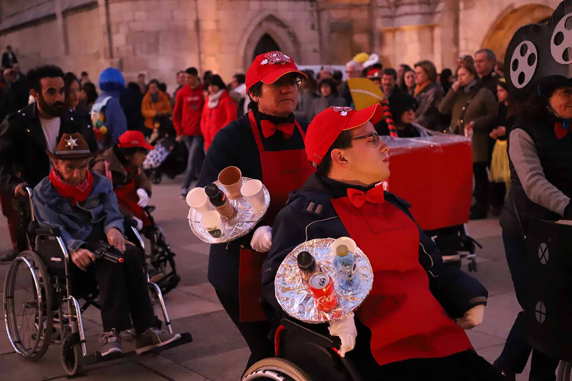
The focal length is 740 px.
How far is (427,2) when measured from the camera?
66.1ft

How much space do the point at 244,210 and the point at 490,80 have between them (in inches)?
265

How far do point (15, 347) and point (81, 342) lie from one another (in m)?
0.77

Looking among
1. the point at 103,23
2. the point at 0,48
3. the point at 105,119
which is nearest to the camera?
the point at 105,119

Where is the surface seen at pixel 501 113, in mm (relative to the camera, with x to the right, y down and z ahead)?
(2688, -966, 9234)

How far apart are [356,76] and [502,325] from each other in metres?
6.87

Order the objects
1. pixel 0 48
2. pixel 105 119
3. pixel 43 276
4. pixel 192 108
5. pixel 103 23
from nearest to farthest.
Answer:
pixel 43 276 < pixel 105 119 < pixel 192 108 < pixel 103 23 < pixel 0 48

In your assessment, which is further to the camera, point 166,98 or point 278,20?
point 278,20

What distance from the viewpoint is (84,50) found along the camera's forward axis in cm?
2469

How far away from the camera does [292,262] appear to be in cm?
270

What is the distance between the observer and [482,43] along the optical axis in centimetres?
1831

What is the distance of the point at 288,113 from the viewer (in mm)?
3520

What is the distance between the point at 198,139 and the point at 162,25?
978cm

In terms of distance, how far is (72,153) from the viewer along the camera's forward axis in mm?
4730

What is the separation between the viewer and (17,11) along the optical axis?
3117 cm

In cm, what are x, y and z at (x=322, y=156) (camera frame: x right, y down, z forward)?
(15, -14, 296)

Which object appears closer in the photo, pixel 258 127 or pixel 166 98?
pixel 258 127

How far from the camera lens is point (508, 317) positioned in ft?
17.5

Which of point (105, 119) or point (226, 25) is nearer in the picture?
point (105, 119)

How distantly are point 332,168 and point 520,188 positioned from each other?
4.22 ft

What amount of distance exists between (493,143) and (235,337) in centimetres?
554

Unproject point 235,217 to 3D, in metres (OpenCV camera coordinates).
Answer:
(-0.22, 0.12, 3.19)

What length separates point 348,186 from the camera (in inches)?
116
